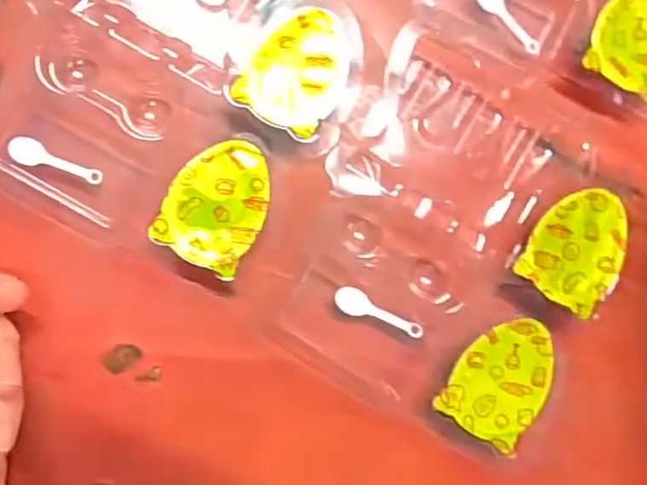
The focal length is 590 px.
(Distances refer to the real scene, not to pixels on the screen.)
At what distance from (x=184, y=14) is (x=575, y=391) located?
0.24 metres

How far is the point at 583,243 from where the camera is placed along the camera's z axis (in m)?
0.27

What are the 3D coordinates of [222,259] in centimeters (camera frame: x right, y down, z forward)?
(-4.1, 0.7, 23.5)

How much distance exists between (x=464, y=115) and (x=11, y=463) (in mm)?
241

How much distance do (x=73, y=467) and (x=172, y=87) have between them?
0.16 metres

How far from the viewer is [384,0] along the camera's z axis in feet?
0.87

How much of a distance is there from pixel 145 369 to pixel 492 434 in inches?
5.66

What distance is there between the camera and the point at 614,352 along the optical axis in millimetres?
293

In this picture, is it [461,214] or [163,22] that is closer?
[163,22]

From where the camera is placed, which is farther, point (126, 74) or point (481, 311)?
point (481, 311)

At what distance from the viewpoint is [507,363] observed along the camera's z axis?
0.850 feet

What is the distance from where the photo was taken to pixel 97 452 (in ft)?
0.78

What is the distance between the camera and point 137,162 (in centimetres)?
24.1

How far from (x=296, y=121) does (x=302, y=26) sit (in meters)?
0.04

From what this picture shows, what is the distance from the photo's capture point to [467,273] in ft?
0.89

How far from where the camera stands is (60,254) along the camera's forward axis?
0.23 m

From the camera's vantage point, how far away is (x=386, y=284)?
260 mm

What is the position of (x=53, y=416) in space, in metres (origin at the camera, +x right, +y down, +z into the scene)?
(-0.110, 0.071, 0.234)

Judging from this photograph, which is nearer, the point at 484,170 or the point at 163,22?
the point at 163,22

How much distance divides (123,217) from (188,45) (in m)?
0.08

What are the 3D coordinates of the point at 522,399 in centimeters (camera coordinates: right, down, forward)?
(7.9, 6.3, 26.1)
